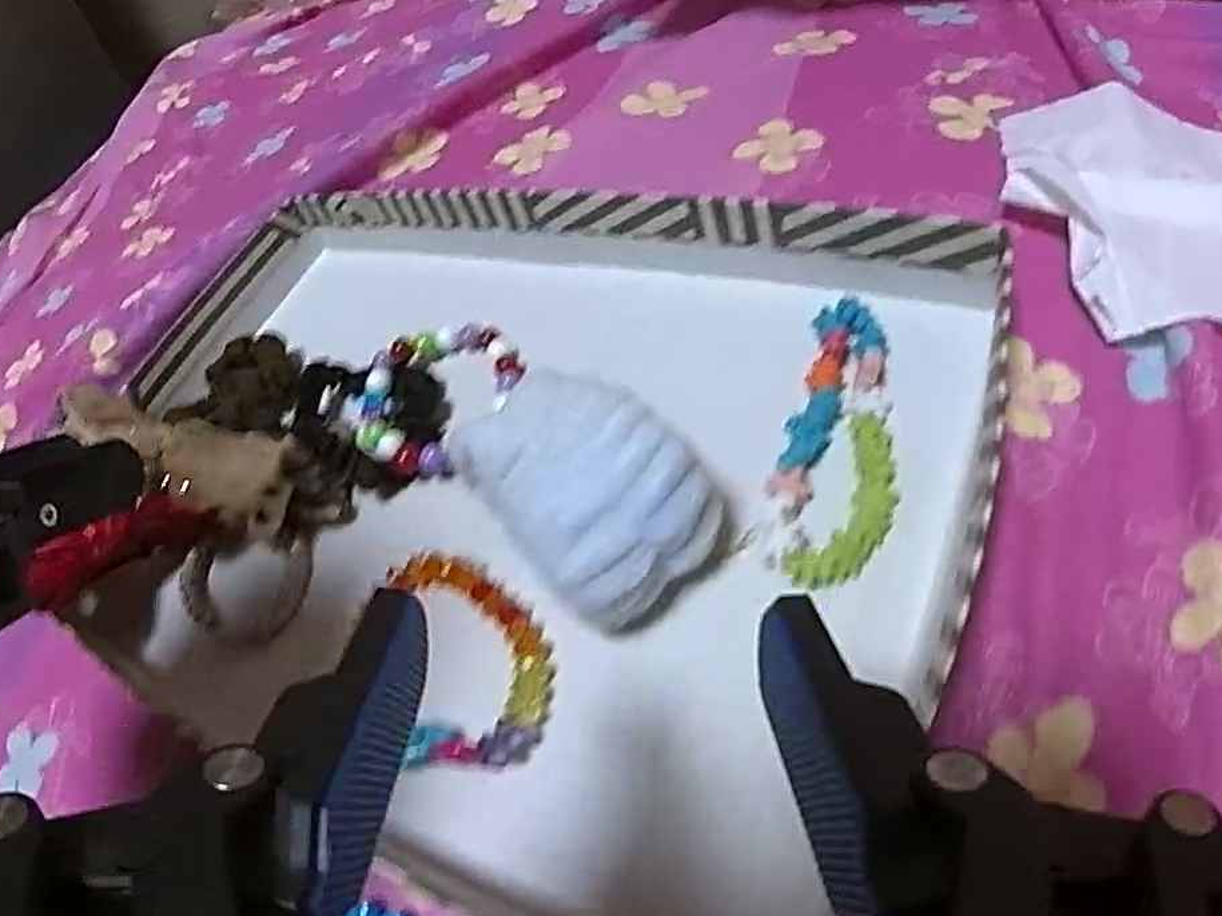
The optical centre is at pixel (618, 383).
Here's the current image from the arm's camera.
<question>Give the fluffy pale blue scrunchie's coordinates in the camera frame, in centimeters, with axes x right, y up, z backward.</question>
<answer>0.5, -2.3, -19.9</answer>
